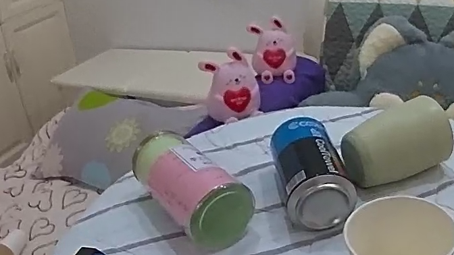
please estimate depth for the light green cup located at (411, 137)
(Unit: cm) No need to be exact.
40

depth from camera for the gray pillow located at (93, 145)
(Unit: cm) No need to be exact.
119

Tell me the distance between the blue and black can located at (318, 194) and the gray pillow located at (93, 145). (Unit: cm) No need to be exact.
103

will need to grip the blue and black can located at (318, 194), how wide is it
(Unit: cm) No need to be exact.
6

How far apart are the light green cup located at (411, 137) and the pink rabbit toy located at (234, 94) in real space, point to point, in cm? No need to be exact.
50

